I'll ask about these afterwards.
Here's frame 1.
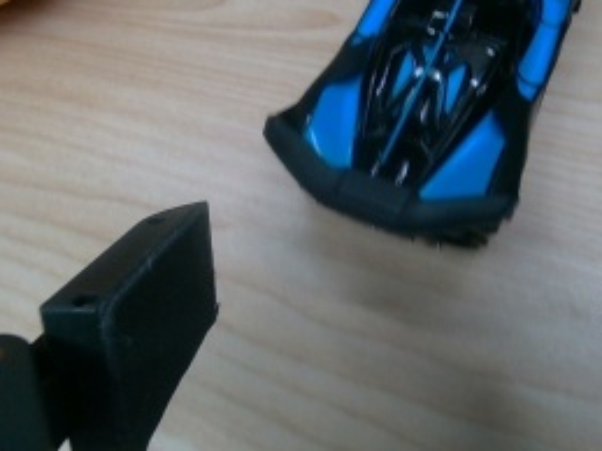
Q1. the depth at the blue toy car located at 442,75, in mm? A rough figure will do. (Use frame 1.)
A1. 137

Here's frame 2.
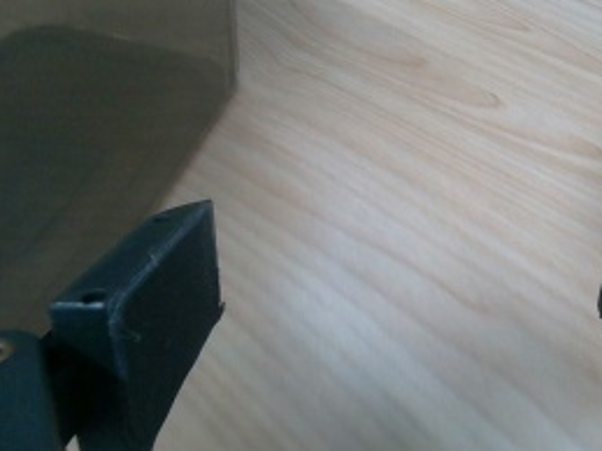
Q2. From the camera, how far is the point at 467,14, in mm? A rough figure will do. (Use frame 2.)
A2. 259

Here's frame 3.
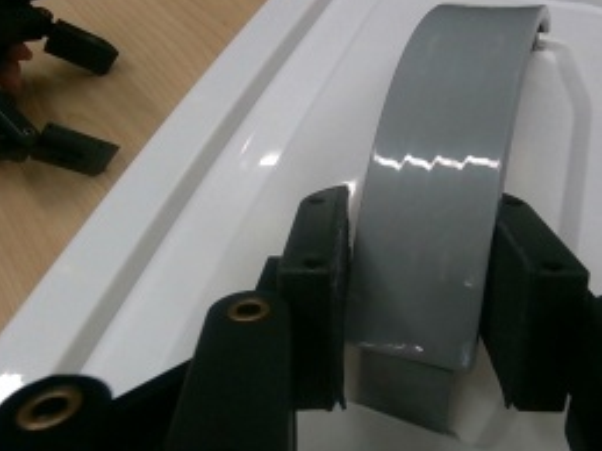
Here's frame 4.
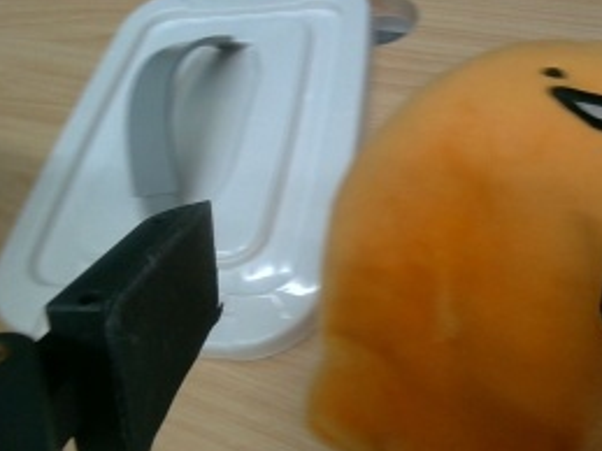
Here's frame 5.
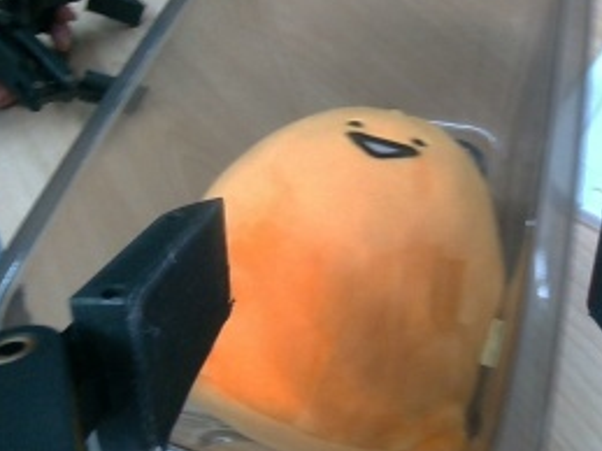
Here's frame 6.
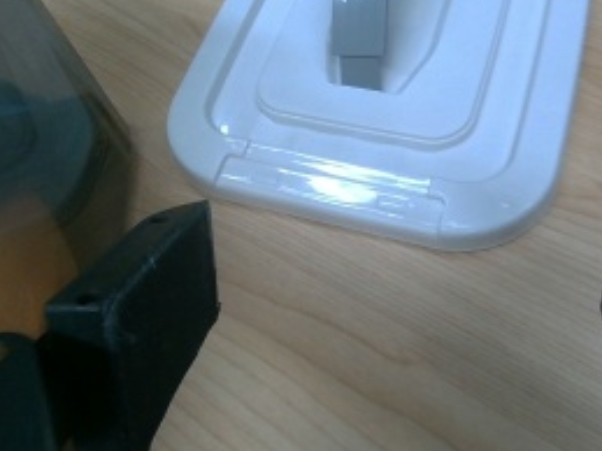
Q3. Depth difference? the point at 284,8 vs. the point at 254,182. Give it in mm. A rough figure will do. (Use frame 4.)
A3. 68

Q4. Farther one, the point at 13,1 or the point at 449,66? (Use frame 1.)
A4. point at 13,1

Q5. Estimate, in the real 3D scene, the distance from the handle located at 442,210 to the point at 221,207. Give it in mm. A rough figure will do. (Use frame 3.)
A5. 64

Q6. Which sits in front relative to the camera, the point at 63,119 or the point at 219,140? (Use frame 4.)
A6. point at 219,140

